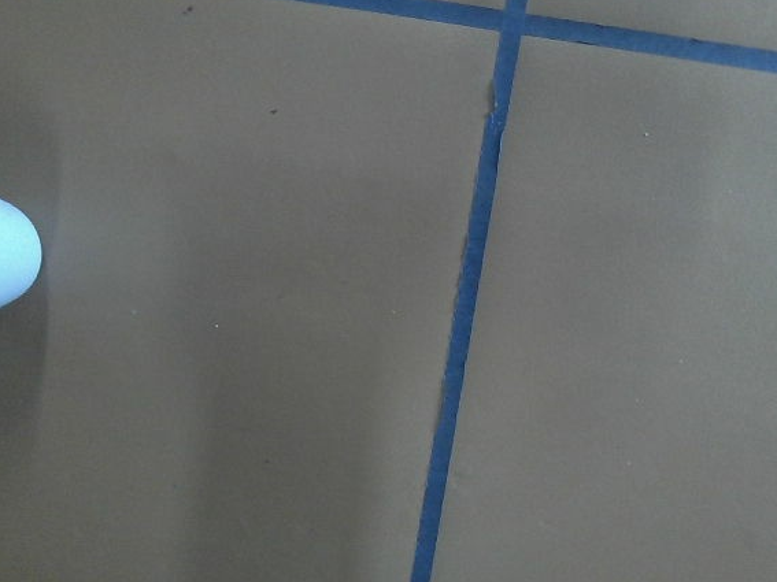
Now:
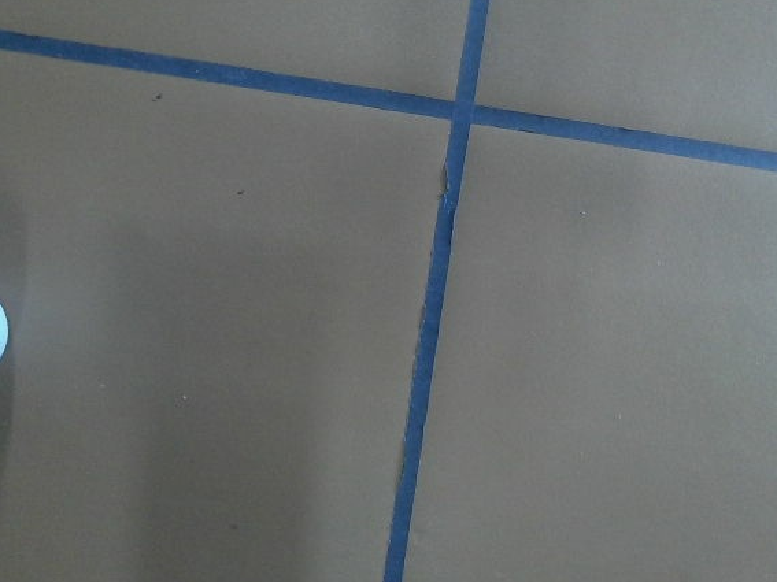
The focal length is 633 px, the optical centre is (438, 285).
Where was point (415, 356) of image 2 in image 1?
[457, 290]
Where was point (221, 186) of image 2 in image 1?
[254, 105]
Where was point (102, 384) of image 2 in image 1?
[134, 311]
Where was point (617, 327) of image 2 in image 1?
[680, 263]
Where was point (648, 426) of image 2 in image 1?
[712, 372]
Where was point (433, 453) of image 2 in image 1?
[474, 394]
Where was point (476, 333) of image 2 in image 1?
[523, 266]
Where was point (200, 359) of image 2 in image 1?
[233, 287]
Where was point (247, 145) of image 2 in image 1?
[281, 61]
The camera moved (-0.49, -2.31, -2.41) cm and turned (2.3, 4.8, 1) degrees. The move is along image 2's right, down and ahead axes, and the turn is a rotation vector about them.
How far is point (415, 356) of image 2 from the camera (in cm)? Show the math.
Match in image 1: (457, 290)
Lens distortion: small
Without the rotation = (457, 290) rotated by (-2.3, -4.8, -1) degrees = (404, 316)
Disparity in y = 316 - 356 = -40 px
Pixels from centre = 316 - 285 = 31 px
Depth = (focal length * move down - pixels from centre * move ahead) / disparity = (633 * (-2.31) - 31 * (-2.41)) / (-40) = (-1462.23 - (-74.71)) / (-40) = -1387.52 / (-40) = 34.7 cm
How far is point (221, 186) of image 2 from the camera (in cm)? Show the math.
Match in image 1: (254, 105)
Lens distortion: small
Without the rotation = (254, 105) rotated by (-2.3, -4.8, -1) degrees = (194, 131)
Disparity in y = 131 - 186 = -55 px
Pixels from centre = 131 - 285 = -154 px
Depth = (focal length * move down - pixels from centre * move ahead) / disparity = (633 * (-2.31) - (-154) * (-2.41)) / (-55) = (-1462.23 - 371.14) / (-55) = -1833.37 / (-55) = 33.3 cm
